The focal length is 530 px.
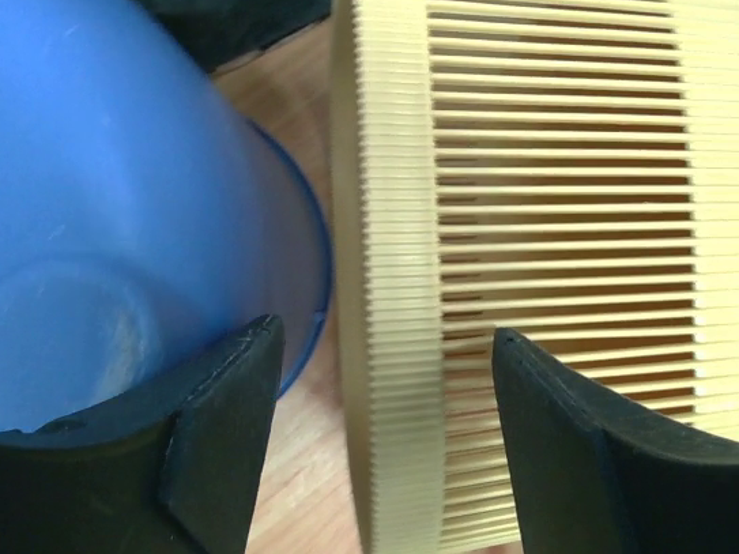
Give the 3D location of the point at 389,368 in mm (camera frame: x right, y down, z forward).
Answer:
(5, 23, 136)

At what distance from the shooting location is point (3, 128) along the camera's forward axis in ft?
0.337

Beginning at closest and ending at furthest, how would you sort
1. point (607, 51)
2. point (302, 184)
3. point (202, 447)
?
point (202, 447), point (607, 51), point (302, 184)

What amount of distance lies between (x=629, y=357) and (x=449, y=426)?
56mm

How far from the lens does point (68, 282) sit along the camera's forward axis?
0.101 metres

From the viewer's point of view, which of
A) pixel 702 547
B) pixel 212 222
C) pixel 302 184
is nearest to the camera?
pixel 702 547

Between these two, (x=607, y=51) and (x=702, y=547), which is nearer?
(x=702, y=547)

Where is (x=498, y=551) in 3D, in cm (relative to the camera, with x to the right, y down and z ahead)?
(9.3, 19.8, 38.0)

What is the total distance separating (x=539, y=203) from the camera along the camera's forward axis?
0.148m

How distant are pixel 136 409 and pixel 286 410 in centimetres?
29.8

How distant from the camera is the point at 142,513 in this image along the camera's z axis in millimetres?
70

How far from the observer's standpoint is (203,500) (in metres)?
0.092

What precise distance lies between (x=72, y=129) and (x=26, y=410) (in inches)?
2.16

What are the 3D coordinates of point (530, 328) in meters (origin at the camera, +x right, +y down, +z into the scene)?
(0.044, 0.014, 0.145)

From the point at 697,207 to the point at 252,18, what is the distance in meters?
0.272

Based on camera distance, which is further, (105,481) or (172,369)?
(172,369)

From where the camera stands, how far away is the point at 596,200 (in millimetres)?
151

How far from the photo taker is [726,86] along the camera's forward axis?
16.0 centimetres

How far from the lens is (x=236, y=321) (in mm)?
138

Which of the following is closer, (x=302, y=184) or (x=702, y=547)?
(x=702, y=547)

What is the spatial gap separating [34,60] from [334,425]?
309mm

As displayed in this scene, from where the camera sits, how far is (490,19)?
14.9 centimetres

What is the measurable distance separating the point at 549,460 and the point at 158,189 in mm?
97
